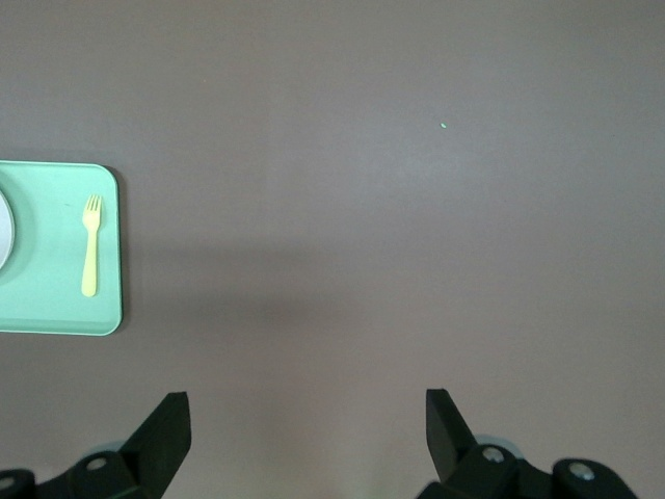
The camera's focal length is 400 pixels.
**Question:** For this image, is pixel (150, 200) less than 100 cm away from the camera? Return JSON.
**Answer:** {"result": true}

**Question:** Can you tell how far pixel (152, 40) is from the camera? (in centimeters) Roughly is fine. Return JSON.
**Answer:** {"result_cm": 57}

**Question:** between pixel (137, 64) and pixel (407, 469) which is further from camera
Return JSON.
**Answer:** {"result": "pixel (407, 469)"}

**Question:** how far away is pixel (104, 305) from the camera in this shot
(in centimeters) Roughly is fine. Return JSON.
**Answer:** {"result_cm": 62}

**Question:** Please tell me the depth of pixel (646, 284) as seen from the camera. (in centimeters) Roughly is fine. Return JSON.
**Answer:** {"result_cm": 60}

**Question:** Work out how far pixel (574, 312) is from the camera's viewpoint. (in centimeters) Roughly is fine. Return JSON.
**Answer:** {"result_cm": 61}

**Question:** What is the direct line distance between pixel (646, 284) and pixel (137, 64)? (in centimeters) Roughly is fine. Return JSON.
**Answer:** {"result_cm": 82}

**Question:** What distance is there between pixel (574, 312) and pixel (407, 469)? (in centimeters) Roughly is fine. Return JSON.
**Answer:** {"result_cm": 37}

